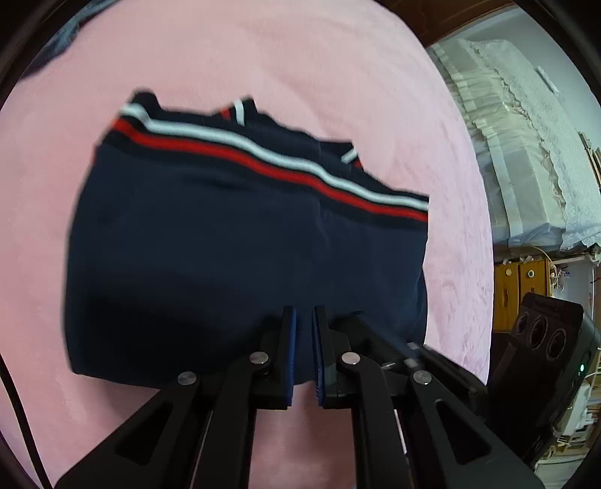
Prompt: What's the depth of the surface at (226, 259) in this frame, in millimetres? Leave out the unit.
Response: 130

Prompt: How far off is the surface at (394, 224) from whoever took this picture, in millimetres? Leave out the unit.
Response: 201

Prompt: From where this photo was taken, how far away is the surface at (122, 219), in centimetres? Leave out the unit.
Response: 10.3

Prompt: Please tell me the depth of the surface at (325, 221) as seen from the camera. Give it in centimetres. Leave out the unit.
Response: 16.9

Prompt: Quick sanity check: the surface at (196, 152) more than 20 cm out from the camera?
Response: no

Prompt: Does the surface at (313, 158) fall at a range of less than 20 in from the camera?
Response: yes

